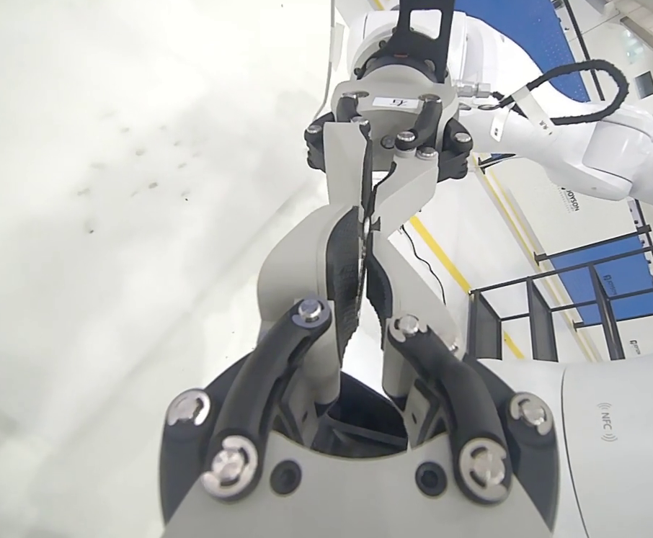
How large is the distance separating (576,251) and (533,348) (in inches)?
81.43

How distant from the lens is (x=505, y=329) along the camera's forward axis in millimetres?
2626

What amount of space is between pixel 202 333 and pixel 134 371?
48 millimetres

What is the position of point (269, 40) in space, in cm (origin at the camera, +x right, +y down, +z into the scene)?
(-6.6, -25.9, 37.4)

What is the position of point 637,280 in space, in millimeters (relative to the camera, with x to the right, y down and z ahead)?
(2707, 119, 2689)

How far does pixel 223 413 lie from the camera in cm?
7.5

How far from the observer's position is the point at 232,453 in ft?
0.22

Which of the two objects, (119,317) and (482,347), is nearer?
(119,317)

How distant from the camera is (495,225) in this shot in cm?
324.3

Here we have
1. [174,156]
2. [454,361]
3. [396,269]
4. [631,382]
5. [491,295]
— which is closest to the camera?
[454,361]

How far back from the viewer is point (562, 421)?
0.34 m

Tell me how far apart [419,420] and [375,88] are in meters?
0.18

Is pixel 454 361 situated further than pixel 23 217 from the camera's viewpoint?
No

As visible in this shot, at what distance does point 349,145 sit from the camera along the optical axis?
0.15 meters

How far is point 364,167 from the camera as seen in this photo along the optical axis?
14.2cm

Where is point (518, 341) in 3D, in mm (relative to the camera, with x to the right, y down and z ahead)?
(1637, 629, 2831)

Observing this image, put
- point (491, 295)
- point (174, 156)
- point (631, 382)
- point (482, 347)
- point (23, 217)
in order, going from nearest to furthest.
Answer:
1. point (23, 217)
2. point (174, 156)
3. point (631, 382)
4. point (482, 347)
5. point (491, 295)

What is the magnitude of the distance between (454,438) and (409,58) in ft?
0.74

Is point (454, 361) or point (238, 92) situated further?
point (238, 92)

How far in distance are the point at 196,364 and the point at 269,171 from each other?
0.18 metres

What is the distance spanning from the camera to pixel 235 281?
28.2cm

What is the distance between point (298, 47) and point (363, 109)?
0.31 metres

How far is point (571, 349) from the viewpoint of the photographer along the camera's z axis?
4120mm
